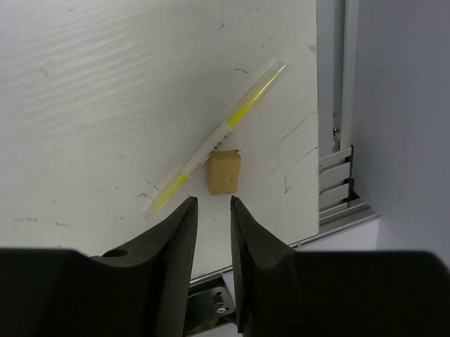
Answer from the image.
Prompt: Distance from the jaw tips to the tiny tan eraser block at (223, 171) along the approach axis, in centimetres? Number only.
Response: 4.9

